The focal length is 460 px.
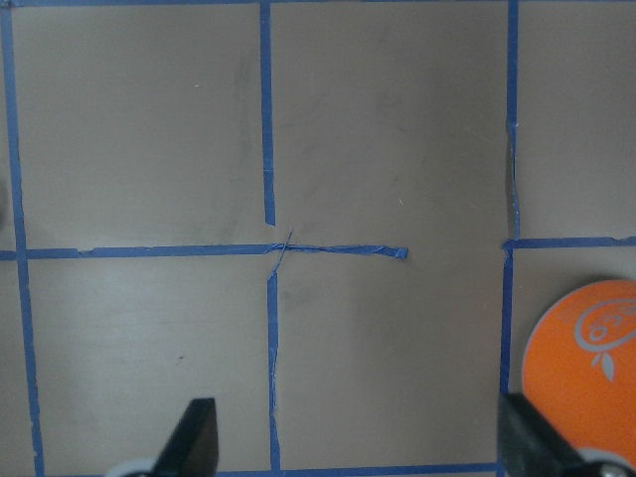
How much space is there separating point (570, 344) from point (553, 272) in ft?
0.294

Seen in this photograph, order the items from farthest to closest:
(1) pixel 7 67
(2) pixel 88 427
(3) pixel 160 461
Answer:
1. (2) pixel 88 427
2. (1) pixel 7 67
3. (3) pixel 160 461

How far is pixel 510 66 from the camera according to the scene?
0.443 m

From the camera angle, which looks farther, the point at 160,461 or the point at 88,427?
the point at 88,427

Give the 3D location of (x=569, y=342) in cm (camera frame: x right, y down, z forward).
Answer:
(21.9, 9.0, 40.3)

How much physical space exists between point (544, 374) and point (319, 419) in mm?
223

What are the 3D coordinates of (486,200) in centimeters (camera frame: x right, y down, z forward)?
(16.5, -3.9, 45.7)

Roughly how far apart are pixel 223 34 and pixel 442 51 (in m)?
0.209

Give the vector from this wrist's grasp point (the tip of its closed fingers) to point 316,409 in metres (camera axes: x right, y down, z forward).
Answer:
(-0.015, 0.118, 0.316)

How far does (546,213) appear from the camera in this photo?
460 mm

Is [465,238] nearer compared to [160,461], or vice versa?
[160,461]

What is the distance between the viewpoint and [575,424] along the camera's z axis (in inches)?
14.67

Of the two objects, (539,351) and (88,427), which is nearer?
(539,351)

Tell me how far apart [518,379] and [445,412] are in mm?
83

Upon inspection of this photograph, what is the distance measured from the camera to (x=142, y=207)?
44.9 cm

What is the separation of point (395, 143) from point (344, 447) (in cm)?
31.6

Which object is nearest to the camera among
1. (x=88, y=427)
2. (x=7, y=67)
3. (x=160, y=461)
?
(x=160, y=461)

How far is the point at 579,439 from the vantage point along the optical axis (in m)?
0.371

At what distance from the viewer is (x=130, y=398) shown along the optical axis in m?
0.470

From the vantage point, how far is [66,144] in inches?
17.36

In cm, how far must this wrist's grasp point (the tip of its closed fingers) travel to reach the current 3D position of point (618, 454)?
28.4

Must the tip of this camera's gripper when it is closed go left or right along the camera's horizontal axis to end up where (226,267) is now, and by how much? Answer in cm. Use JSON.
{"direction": "left", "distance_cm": 10.5}

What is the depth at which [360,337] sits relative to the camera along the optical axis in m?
0.469

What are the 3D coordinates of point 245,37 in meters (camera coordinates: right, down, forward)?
(-0.069, -0.191, 0.434)

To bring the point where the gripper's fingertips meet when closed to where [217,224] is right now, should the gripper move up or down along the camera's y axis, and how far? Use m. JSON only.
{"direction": "up", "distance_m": 0.073}

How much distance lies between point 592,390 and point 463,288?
0.144m

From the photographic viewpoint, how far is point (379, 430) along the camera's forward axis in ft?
1.576
